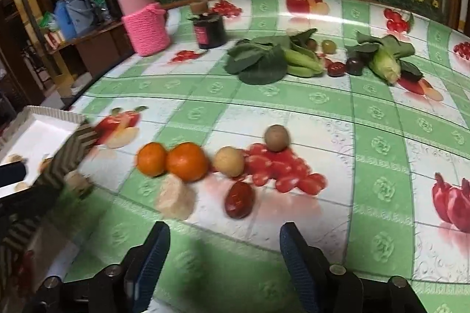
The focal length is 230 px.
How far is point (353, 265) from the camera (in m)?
0.119
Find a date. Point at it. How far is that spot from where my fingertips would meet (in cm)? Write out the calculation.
Where the fingertips would meet: at (226, 229), depth ≈ 12.9 cm
Date: at (239, 199), depth ≈ 15.0 cm
Ahead = object depth - fingertip depth = 15.0 - 12.9 = 2.1 cm
Right of the fingertips ≈ 0.9 cm
Down from the fingertips ≈ -1.5 cm
Total distance = sqrt(ahead^2 + right^2 + down^2) = sqrt(2.1^2 + 0.9^2 + (-1.5)^2) = 2.7 cm
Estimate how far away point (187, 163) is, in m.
0.167
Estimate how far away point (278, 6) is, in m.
0.374
